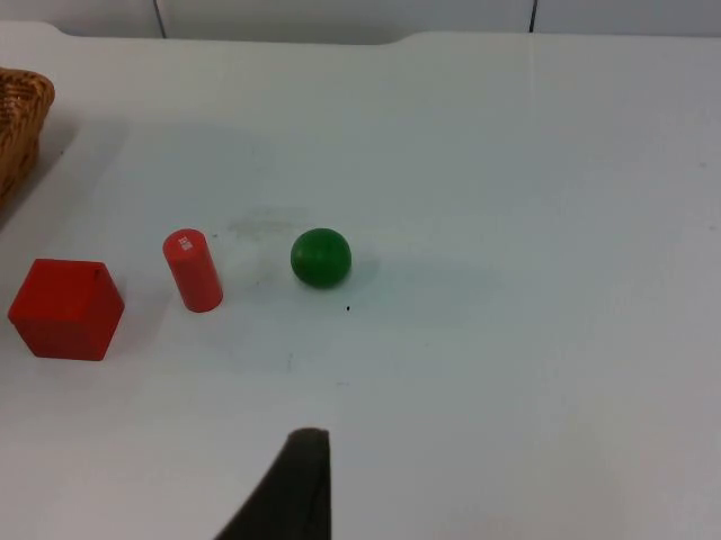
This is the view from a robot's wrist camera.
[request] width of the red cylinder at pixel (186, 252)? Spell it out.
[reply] Twenty-eight millimetres.
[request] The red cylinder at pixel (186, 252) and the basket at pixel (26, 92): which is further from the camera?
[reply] The basket.
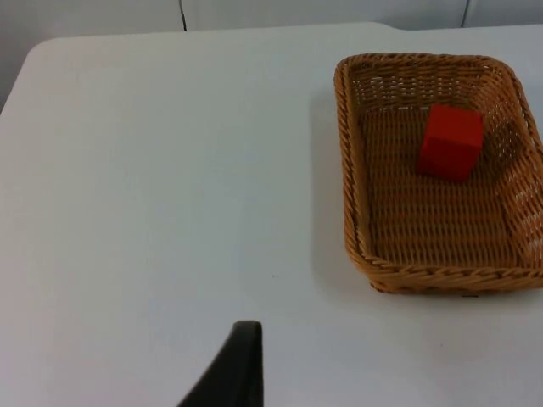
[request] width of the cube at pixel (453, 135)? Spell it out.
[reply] Fifty-one millimetres.
